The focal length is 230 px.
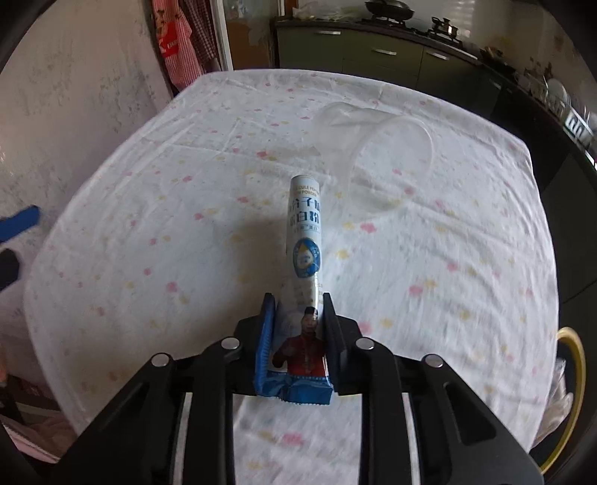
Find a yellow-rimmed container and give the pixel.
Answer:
(578, 373)

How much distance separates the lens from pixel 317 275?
0.109 meters

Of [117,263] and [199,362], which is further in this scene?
[117,263]

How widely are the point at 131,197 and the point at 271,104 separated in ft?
0.697

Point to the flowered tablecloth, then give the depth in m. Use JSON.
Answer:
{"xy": [149, 187], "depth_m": 0.196}

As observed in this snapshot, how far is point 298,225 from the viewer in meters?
0.121

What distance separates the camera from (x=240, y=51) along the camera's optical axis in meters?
0.769

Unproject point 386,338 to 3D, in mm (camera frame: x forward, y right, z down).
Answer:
(117, 52, 54)

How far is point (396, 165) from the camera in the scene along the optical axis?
19.2 centimetres

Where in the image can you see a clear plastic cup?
(377, 157)

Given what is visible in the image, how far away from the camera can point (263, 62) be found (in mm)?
997

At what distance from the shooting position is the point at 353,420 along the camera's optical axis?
0.307ft

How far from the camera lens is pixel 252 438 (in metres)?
0.090

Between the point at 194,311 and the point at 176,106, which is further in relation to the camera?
the point at 176,106

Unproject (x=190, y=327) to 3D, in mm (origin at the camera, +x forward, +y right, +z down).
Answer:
(125, -66, 51)

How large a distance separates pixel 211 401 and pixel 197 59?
114.4 centimetres

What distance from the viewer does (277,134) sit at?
22.3 cm

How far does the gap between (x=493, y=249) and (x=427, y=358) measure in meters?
0.147

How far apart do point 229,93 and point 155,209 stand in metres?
0.246

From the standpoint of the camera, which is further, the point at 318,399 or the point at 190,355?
the point at 190,355
